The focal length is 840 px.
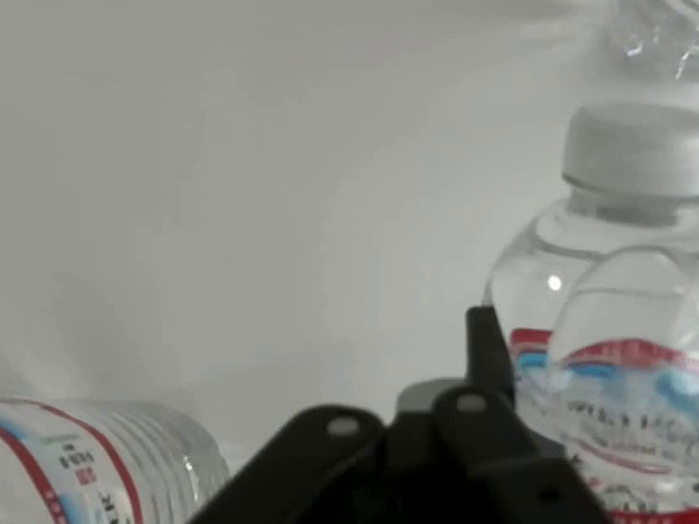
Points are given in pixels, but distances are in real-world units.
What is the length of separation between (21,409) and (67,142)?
146mm

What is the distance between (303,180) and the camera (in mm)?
299

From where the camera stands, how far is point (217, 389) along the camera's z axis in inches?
11.44

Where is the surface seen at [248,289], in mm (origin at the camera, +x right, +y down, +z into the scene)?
(-34, 10, 295)

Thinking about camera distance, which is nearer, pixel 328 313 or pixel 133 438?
pixel 133 438

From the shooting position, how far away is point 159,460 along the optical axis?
0.703 ft

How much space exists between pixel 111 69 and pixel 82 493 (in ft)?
0.593

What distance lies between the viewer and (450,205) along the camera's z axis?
29.4cm

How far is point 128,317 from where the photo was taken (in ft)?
0.971

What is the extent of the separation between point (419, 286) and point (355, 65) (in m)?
0.082

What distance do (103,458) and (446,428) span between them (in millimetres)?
94

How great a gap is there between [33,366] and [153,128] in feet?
0.292

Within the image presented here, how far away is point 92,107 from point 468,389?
0.723ft

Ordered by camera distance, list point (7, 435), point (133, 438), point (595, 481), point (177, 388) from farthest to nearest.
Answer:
point (177, 388) > point (133, 438) > point (7, 435) > point (595, 481)

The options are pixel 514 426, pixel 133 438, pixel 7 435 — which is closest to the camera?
pixel 514 426

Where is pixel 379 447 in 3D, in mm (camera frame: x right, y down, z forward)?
(4, 26, 118)

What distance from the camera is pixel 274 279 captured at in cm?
29.5

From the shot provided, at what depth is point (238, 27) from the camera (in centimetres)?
30.8

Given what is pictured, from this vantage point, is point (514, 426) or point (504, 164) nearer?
point (514, 426)

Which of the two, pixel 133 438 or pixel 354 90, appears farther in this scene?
pixel 354 90

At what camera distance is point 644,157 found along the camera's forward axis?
0.174 m

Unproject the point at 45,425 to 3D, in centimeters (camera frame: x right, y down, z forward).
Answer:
(-6.0, 3.3, 17.8)

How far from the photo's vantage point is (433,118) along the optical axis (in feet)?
0.981
